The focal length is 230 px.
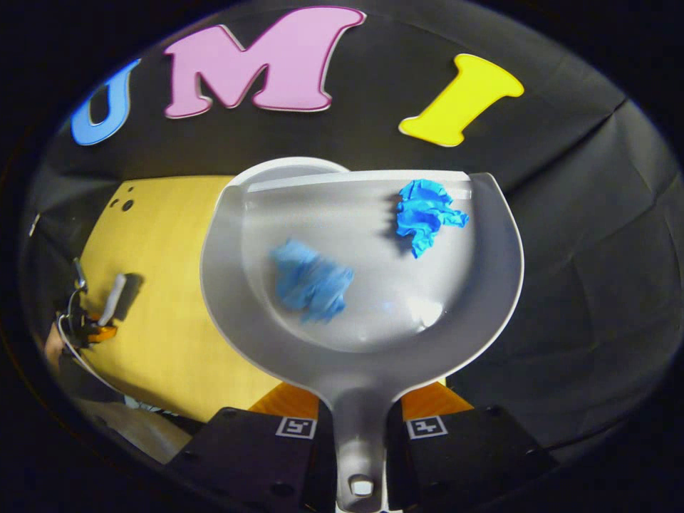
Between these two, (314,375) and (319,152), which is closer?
(314,375)

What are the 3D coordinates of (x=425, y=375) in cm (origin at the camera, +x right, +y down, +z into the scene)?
(4.1, 6.8, 9.5)

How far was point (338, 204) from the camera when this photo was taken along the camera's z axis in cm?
15.9

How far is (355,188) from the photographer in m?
0.152

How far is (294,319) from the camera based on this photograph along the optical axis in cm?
14.5

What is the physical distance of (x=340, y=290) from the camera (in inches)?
5.75

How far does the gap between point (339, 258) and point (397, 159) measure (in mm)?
416

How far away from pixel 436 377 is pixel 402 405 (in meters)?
0.025

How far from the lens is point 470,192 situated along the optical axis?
148mm

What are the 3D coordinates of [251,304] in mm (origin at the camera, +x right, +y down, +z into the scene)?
(-61, 36, 142)

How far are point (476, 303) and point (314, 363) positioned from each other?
107 millimetres

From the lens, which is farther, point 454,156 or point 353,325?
point 454,156

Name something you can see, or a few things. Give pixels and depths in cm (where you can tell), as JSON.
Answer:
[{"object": "broom", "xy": [113, 298]}, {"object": "paler blue wad", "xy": [313, 279], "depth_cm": 14.9}, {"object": "bright blue paper wad", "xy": [427, 214], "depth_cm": 14.2}, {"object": "grey dustpan", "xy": [469, 298], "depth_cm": 13.0}]

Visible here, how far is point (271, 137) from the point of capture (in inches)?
16.01

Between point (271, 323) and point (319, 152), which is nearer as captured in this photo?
point (271, 323)

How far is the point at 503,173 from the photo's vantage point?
42.1cm

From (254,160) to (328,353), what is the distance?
54.1 centimetres

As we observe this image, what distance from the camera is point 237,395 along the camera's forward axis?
14.03 inches
